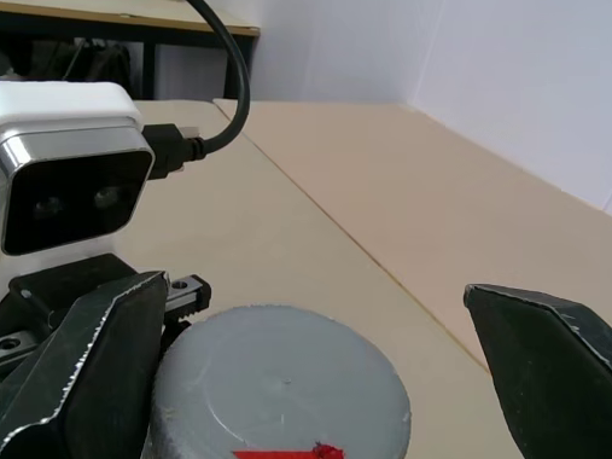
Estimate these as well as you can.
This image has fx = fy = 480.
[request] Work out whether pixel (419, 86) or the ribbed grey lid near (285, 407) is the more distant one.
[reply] pixel (419, 86)
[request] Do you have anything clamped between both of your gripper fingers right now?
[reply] No, the fingers are open and the right one is well clear of the round object.
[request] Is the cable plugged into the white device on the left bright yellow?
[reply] No, the cable is black.
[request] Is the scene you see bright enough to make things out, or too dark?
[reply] Bright enough, with fairly even light.
